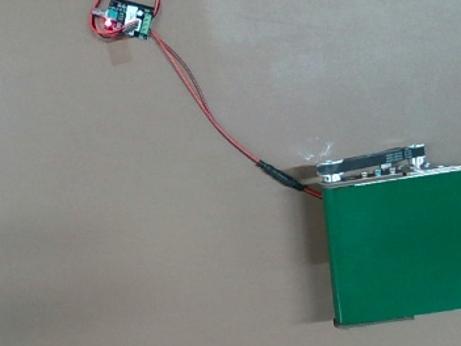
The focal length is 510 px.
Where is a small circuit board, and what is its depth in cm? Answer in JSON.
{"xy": [124, 12], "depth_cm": 55.0}
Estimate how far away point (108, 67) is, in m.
0.572
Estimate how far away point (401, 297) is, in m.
0.532
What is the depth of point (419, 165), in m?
0.543
